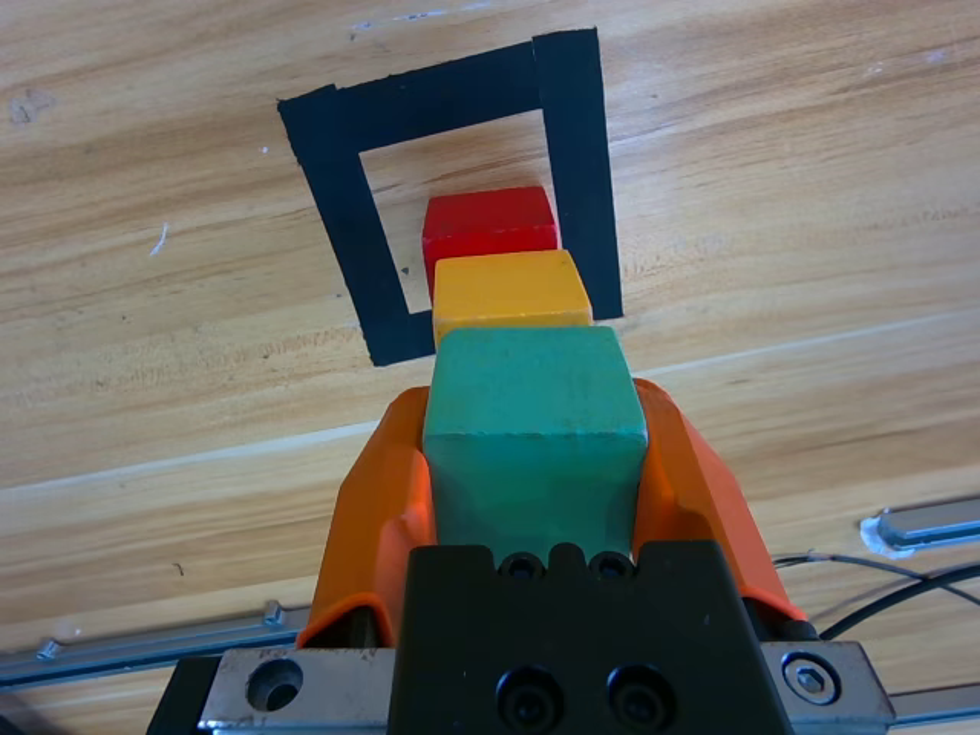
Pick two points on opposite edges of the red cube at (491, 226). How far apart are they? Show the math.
Actual span ≈ 4.2 cm
Edge pixels: (423, 249), (548, 207)
Span in pixels = √((548 − 423)² + (249 − 207)²) = 132 px
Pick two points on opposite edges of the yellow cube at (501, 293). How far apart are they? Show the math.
Actual span ≈ 3.9 cm
Edge pixels: (433, 303), (580, 283)
Span in pixels = √((580 − 433)² + (303 − 283)²) = 148 px
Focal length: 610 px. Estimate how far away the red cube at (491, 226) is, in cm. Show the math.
Depth = focal length × actual span ÷ span in pixels = 610 × 4.2 ÷ 132 = 19.4 cm
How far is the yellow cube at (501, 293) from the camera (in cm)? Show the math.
Depth = focal length × actual span ÷ span in pixels = 610 × 3.9 ÷ 148 = 16.1 cm
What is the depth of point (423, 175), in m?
0.205
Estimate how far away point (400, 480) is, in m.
0.106
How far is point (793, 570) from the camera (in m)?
0.328
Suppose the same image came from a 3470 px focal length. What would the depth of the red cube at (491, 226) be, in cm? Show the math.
Depth = focal length × actual span ÷ span in pixels = 3470 × 4.2 ÷ 132 = 110.4 cm
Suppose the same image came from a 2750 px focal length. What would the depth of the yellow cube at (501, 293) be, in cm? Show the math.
Depth = focal length × actual span ÷ span in pixels = 2750 × 3.9 ÷ 148 = 72.5 cm
